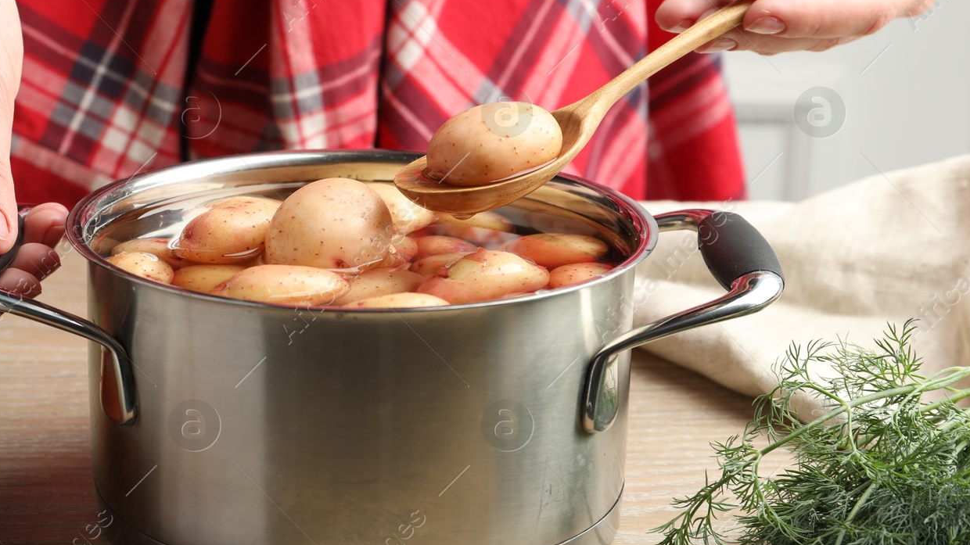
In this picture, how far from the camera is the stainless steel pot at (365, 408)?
~19.9 inches.

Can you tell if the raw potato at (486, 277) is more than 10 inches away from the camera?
Yes.

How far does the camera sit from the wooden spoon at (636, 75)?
~25.1 inches.

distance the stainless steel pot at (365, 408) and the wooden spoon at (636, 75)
~8.3 inches.

